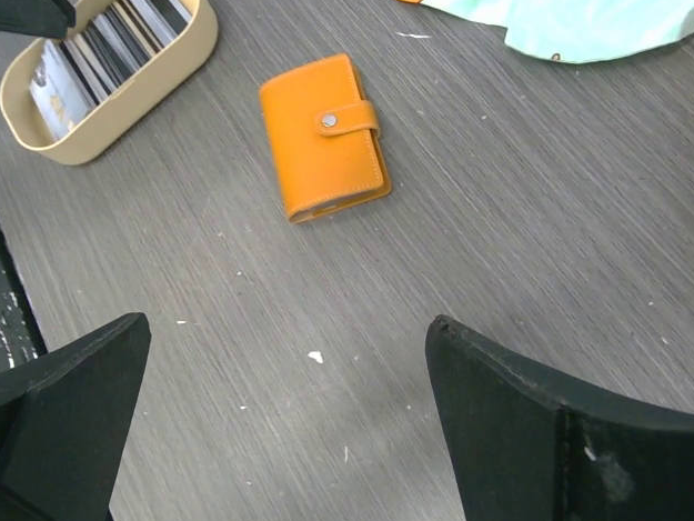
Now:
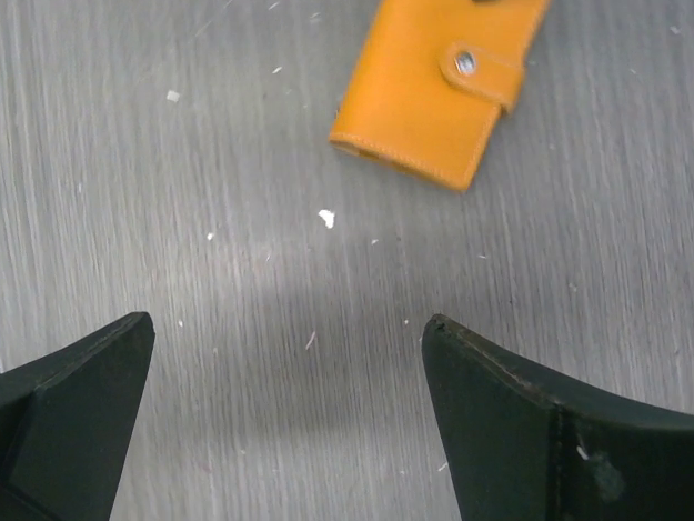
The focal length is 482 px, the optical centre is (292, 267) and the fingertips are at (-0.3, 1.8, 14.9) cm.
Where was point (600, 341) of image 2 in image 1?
[564, 353]
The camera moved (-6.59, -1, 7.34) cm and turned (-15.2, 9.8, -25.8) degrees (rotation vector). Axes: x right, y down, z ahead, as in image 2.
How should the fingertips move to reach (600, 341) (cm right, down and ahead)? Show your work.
In image 1: (564, 353)
Lens distortion: small
Without the rotation = (564, 353) rotated by (15.2, -9.8, 25.8) degrees = (429, 308)
Shift in x = 429 - 600 = -171 px
Pixels from centre = 429 - 292 = 137 px
Depth = (focal length × move right - pixels from centre × move ahead) / shift = (482 × (-6.59) - 137 × 7.34) / (-171) = (-3176.38 - 1005.58) / (-171) = -4181.96 / (-171) = 24.5 cm
Right of the camera = (x - centre x) × depth / focal length = (600 - 292) × 24.5 / 482 = 15.7 cm
Down from the camera = (y - centre y) × depth / focal length = (341 - 267) × 24.5 / 482 = 3.8 cm
From the fingertips = (right, down, depth) - fingertips = (15.7, 3.8, 24.5) - (-0.3, 1.8, 14.9) = (16.0, 2.0, 9.6) cm
Would closing now pinch that exact spot? no
